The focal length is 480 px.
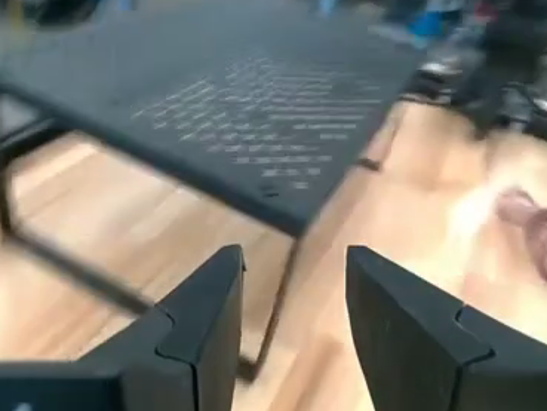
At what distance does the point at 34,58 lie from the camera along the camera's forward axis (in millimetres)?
266

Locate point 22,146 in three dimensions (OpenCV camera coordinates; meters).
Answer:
(-0.218, -0.052, 0.405)

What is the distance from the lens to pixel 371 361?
0.301 feet

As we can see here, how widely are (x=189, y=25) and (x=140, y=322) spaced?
0.33 metres

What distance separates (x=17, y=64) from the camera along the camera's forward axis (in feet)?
0.84

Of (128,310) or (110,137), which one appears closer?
(110,137)

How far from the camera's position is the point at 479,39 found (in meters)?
0.67

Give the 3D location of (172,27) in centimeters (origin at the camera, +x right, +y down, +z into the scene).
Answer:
(-7.6, -13.3, 35.1)

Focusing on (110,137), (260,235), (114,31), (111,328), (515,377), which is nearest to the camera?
(515,377)

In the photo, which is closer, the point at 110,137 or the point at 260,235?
the point at 110,137

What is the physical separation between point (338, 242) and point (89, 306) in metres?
0.21

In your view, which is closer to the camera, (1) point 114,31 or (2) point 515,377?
(2) point 515,377

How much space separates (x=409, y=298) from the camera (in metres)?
0.08

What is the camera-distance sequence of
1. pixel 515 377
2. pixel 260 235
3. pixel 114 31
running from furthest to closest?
pixel 260 235
pixel 114 31
pixel 515 377

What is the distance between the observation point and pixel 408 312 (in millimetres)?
75

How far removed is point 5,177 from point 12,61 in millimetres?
87

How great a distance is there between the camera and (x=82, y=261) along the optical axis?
0.33 m

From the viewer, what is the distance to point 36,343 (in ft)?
0.91

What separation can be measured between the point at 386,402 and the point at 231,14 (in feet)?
1.25

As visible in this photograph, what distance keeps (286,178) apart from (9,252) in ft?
0.71

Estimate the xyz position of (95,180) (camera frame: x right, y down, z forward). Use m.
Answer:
(-0.153, -0.022, 0.405)

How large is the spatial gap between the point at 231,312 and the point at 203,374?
0.02 m

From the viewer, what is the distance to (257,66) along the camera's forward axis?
328mm
